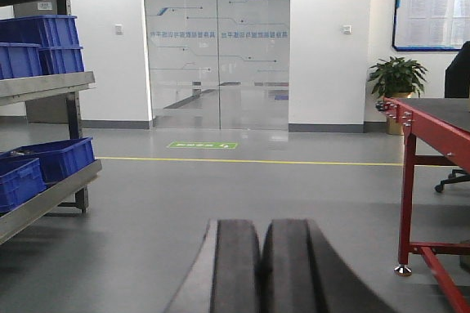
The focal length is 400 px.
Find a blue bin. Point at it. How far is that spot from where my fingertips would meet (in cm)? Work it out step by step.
Where the fingertips would meet: pixel (261, 238), depth ≈ 12.0 cm
Blue bin: pixel (19, 58), depth ≈ 174.0 cm
Forward = object depth - fingertip depth = 174.0 - 12.0 = 162.0 cm
Right of the fingertips ≈ -104.8 cm
Down from the fingertips ≈ -37.7 cm
Straight-line distance = √(forward² + right² + down²) = √(162.0² + (-104.8)² + (-37.7)²) = 196.6 cm
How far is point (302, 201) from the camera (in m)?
2.741
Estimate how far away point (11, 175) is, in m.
1.741
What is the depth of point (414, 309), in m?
1.600
